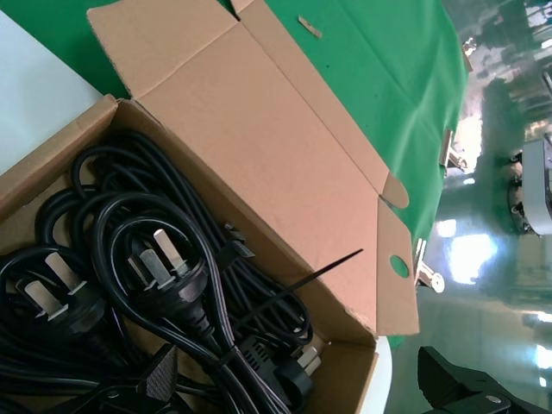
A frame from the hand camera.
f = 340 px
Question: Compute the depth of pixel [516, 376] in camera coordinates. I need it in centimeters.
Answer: That's 265.6 cm.

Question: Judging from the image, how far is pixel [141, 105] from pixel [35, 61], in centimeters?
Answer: Just about 7.3 cm.

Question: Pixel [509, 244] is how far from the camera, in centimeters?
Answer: It's 291.7 cm away.

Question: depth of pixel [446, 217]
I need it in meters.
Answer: The depth is 2.327 m.

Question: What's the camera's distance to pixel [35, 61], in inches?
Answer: Roughly 7.4 in from the viewpoint.

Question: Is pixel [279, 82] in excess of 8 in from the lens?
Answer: yes

